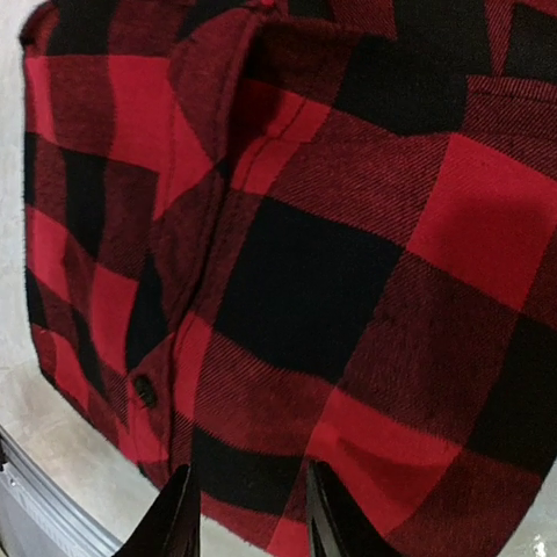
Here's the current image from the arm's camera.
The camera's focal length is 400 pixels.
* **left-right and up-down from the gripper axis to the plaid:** right 1.8 centimetres; up 5.7 centimetres
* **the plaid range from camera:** 10.0 centimetres
